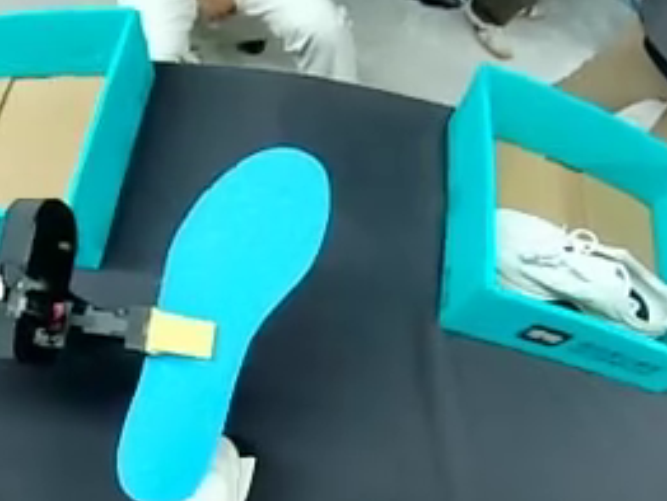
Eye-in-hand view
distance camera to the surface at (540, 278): 591 millimetres
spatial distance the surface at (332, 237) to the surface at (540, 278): 250 millimetres
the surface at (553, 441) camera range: 597 millimetres
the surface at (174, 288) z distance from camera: 319 millimetres
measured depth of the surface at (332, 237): 639 millimetres
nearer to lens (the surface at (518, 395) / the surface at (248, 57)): the surface at (518, 395)
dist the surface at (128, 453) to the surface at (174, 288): 106 millimetres
